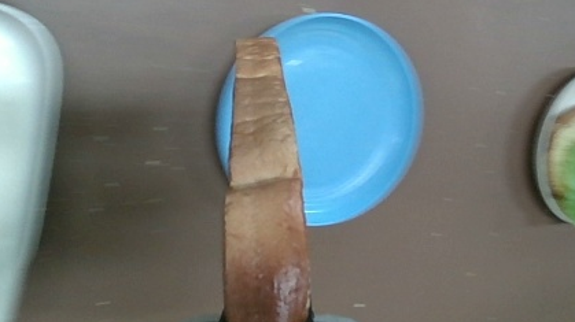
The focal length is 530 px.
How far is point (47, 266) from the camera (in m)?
0.431
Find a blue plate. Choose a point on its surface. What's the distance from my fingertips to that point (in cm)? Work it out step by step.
Where the fingertips would meet: pixel (273, 294), depth ≈ 16.4 cm
Blue plate: pixel (351, 80), depth ≈ 51.1 cm
Forward = object depth - fingertip depth = 51.1 - 16.4 = 34.7 cm
Right of the fingertips ≈ 5.4 cm
Down from the fingertips ≈ -7.5 cm
Total distance = √(forward² + right² + down²) = √(34.7² + 5.4² + (-7.5)²) = 35.9 cm
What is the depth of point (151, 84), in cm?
44.5
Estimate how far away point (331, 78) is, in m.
0.503
